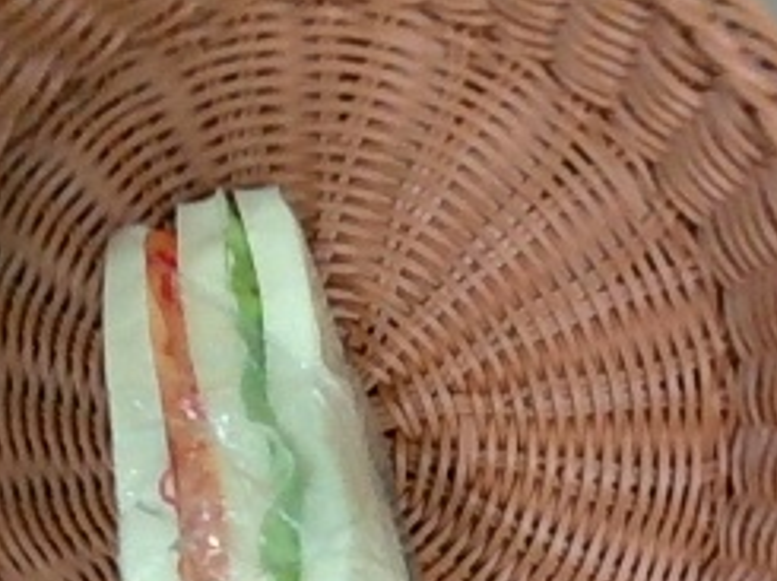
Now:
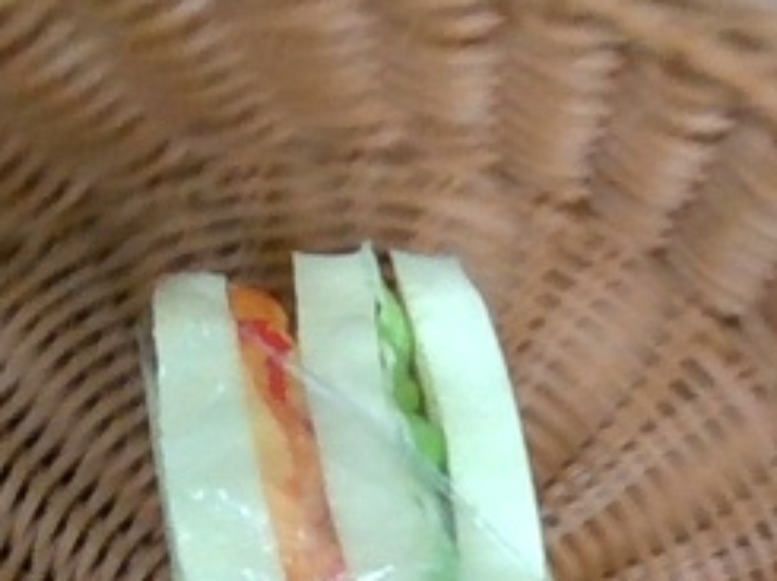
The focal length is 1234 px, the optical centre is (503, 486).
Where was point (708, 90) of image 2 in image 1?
out of view
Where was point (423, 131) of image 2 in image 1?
out of view
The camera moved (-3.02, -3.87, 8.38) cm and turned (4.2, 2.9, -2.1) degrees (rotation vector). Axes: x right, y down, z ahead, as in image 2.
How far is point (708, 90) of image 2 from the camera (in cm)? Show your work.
In image 1: out of view, so can't triangulate
Estimated depth ≈ 18.9 cm
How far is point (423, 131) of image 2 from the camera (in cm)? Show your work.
In image 1: out of view, so can't triangulate
Estimated depth ≈ 22.1 cm
